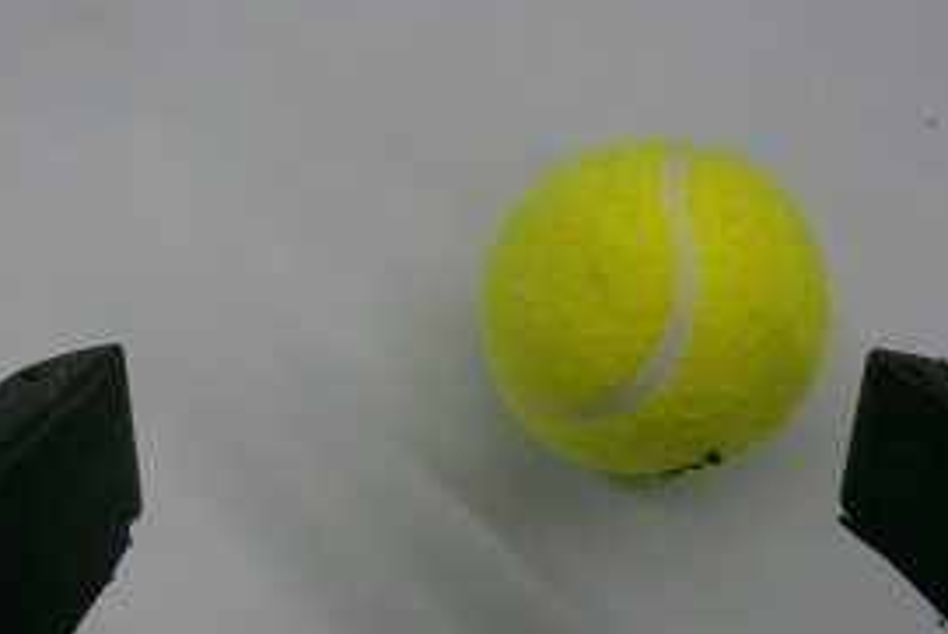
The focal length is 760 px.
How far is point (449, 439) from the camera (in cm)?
18.0
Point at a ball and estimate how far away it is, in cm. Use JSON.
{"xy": [655, 309], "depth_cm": 12.4}
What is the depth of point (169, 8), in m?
0.23
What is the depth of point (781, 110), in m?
0.22
